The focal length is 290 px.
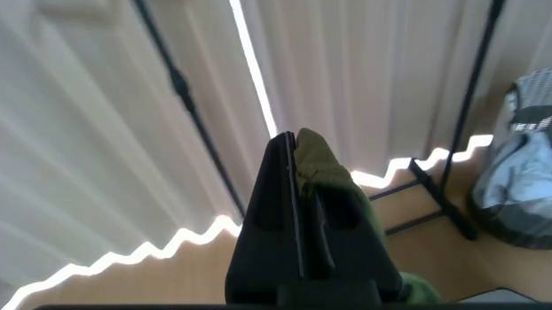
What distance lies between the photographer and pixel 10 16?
61.4 cm

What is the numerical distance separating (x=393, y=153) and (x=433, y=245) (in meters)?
0.403

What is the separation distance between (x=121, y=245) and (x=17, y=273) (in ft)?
1.503

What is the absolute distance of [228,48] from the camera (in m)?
0.743

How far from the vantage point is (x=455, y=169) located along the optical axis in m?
1.259

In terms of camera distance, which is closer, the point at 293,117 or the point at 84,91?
the point at 84,91

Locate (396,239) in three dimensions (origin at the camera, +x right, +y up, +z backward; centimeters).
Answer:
(46.4, -32.6, -111.8)

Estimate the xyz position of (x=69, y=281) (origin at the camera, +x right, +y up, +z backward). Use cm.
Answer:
(-93.2, -57.2, -129.5)

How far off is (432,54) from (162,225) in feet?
3.978

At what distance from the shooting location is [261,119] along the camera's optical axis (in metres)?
0.919

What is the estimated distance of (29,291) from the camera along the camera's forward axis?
1.301 m

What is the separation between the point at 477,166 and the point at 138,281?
153.7 cm

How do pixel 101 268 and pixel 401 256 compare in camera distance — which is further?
pixel 101 268

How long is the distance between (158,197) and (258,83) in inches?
24.27

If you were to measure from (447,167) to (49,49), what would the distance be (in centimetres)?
125.3

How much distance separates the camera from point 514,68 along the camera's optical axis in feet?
3.443

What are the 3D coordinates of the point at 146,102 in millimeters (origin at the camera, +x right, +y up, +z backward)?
(-363, 149, -815)

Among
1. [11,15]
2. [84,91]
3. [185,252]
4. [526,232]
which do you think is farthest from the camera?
[185,252]

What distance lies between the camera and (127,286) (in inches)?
48.22

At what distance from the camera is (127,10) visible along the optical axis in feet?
2.041

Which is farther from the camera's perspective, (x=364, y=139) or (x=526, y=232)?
(x=364, y=139)

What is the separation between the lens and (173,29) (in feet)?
2.311

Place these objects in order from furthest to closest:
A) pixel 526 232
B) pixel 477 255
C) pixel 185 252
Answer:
pixel 185 252 → pixel 477 255 → pixel 526 232
